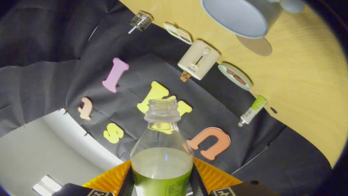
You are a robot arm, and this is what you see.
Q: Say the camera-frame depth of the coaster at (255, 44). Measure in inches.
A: Roughly 11 inches.
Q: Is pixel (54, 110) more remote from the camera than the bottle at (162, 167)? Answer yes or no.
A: yes
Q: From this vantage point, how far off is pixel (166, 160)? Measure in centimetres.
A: That's 9 centimetres.
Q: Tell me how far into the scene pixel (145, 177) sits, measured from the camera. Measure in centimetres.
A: 9 centimetres or so.
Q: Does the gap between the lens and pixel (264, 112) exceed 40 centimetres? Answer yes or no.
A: yes
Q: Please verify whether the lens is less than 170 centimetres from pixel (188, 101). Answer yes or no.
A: yes
